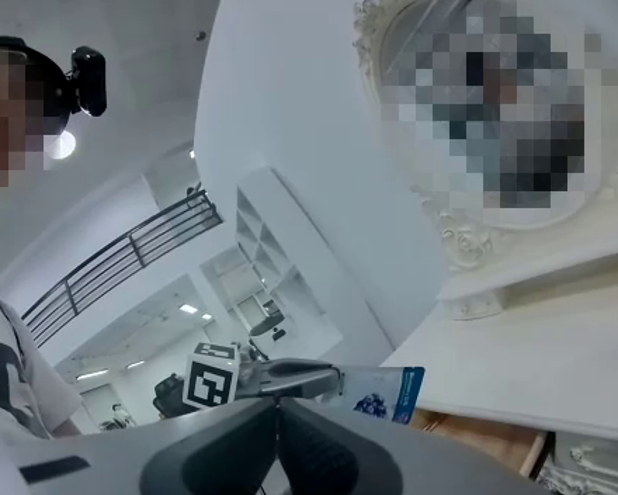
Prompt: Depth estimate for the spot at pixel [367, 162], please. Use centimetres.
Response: about 79.8 centimetres

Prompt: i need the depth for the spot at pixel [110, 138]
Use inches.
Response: about 101.5 inches

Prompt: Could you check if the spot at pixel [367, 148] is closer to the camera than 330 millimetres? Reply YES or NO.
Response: NO

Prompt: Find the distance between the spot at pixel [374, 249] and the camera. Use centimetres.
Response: about 100.0 centimetres

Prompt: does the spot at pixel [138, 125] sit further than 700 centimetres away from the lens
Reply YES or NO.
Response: NO

